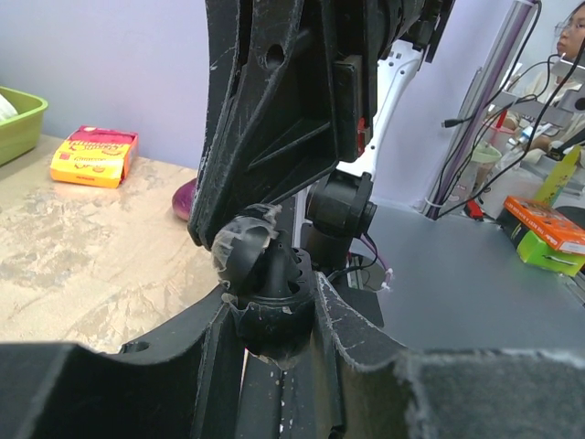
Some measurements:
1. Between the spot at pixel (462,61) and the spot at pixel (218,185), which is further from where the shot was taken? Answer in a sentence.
The spot at pixel (462,61) is more distant.
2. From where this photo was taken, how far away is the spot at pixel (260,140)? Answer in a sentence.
It's roughly 150 millimeters from the lens.
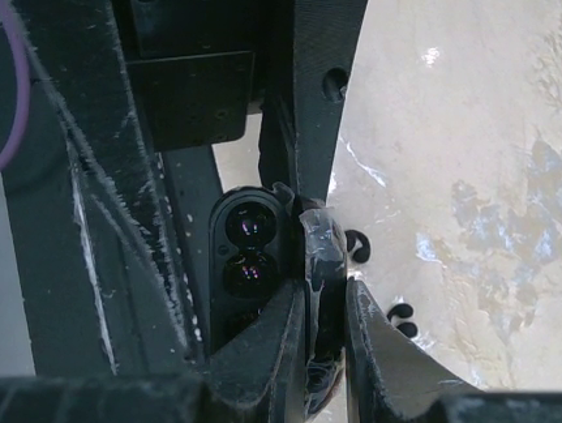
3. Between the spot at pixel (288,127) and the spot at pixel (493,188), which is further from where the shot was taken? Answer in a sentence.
The spot at pixel (493,188) is more distant.
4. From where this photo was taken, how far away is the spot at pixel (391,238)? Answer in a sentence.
It's roughly 393 millimeters from the lens.
